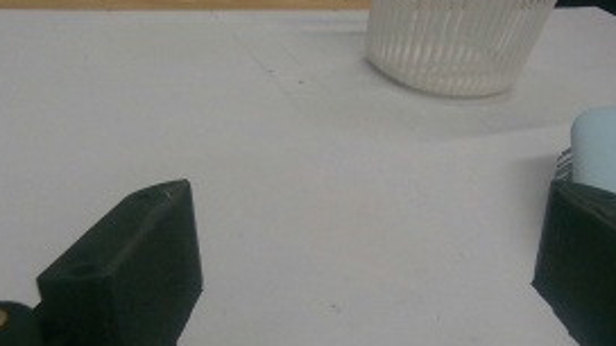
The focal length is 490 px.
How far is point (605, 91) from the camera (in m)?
0.435
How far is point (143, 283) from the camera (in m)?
0.081
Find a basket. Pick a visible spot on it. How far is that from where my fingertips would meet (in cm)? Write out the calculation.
Where the fingertips would meet: at (366, 223), depth ≈ 10.8 cm
Basket: at (456, 23), depth ≈ 32.1 cm
Forward = object depth - fingertip depth = 32.1 - 10.8 = 21.3 cm
Right of the fingertips ≈ 6.8 cm
Down from the fingertips ≈ -14.0 cm
Distance = √(forward² + right² + down²) = √(21.3² + 6.8² + (-14.0)²) = 26.4 cm
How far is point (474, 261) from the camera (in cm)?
23.1
